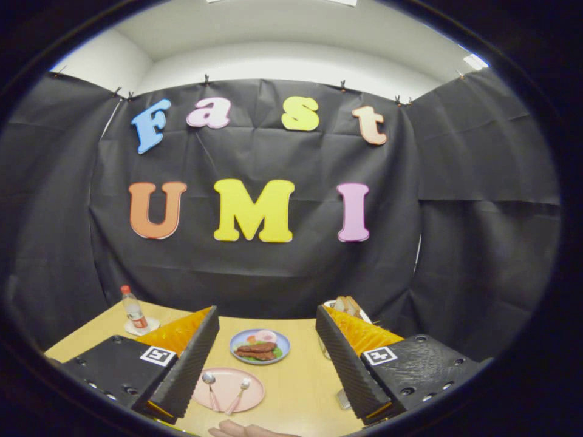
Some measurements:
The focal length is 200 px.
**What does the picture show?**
A black gripper is held over a wooden table with plates of food and utensils and a bottle, in front of a black curtain with colourful letters on it.

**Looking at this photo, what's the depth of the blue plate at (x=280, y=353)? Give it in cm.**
48.5 cm

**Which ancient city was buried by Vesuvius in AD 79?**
Pompeii

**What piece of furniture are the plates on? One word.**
Table

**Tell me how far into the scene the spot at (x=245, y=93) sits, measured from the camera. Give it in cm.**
82.3 cm

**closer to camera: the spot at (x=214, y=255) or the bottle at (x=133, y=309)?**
the bottle at (x=133, y=309)

